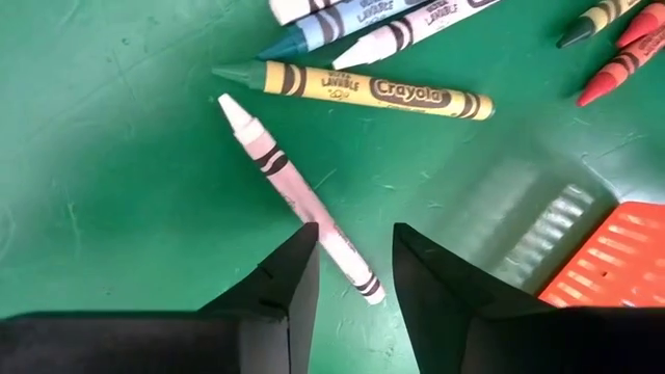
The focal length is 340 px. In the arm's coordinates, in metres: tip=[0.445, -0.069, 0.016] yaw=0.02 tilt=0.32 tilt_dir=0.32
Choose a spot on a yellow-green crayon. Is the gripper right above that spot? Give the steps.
Yellow-green crayon: at (273, 77)
Where the gripper would land: (346, 224)
Gap right in the image ≈ -0.026 m
Gap up in the image ≈ 0.051 m
Image right, in the arm's axes = (cos(yaw), sin(yaw)) = (cos(0.02), sin(0.02)) = (1.000, 0.020)
Image up, in the arm's axes = (-sin(yaw), cos(yaw)) = (-0.020, 1.000)
Move = gap right * image right + gap up * image up = -0.026 * (1.000, 0.020) + 0.051 * (-0.020, 1.000) = (-0.027, 0.050) m
Goal = tip + move = (0.445, -0.069) + (-0.027, 0.050) = (0.418, -0.019) m
Length of the move = sqrt((-0.027)^2 + 0.050^2) = 0.057 m
Lined up (within 0.02 m)? 0.057 >= 0.02, so no
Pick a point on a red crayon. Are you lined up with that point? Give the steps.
Red crayon: at (636, 55)
Where the gripper would land: (346, 224)
Gap right in the image ≈ 0.113 m
Gap up in the image ≈ 0.061 m
Image right, in the arm's axes = (cos(yaw), sin(yaw)) = (cos(0.02), sin(0.02)) = (1.000, 0.020)
Image up, in the arm's axes = (-sin(yaw), cos(yaw)) = (-0.020, 1.000)
Move = gap right * image right + gap up * image up = 0.113 * (1.000, 0.020) + 0.061 * (-0.020, 1.000) = (0.112, 0.063) m
Goal = tip + move = (0.445, -0.069) + (0.112, 0.063) = (0.557, -0.006) m
Length of the move = sqrt(0.112^2 + 0.063^2) = 0.129 m
Lined up (within 0.02 m)? 0.129 >= 0.02, so no
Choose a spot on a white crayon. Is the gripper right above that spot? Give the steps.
White crayon: at (253, 135)
Where the gripper would land: (346, 224)
Gap right in the image ≈ -0.032 m
Gap up in the image ≈ 0.035 m
Image right, in the arm's axes = (cos(yaw), sin(yaw)) = (cos(0.02), sin(0.02)) = (1.000, 0.020)
Image up, in the arm's axes = (-sin(yaw), cos(yaw)) = (-0.020, 1.000)
Move = gap right * image right + gap up * image up = -0.032 * (1.000, 0.020) + 0.035 * (-0.020, 1.000) = (-0.033, 0.034) m
Goal = tip + move = (0.445, -0.069) + (-0.033, 0.034) = (0.412, -0.035) m
Length of the move = sqrt((-0.033)^2 + 0.034^2) = 0.047 m
Lined up (within 0.02 m)? 0.047 >= 0.02, so no
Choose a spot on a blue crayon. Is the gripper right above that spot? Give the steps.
Blue crayon: at (340, 20)
Where the gripper would land: (346, 224)
Gap right in the image ≈ -0.008 m
Gap up in the image ≈ 0.066 m
Image right, in the arm's axes = (cos(yaw), sin(yaw)) = (cos(0.02), sin(0.02)) = (1.000, 0.020)
Image up, in the arm's axes = (-sin(yaw), cos(yaw)) = (-0.020, 1.000)
Move = gap right * image right + gap up * image up = -0.008 * (1.000, 0.020) + 0.066 * (-0.020, 1.000) = (-0.009, 0.066) m
Goal = tip + move = (0.445, -0.069) + (-0.009, 0.066) = (0.436, -0.003) m
Length of the move = sqrt((-0.009)^2 + 0.066^2) = 0.067 m
Lined up (within 0.02 m)? 0.067 >= 0.02, so no
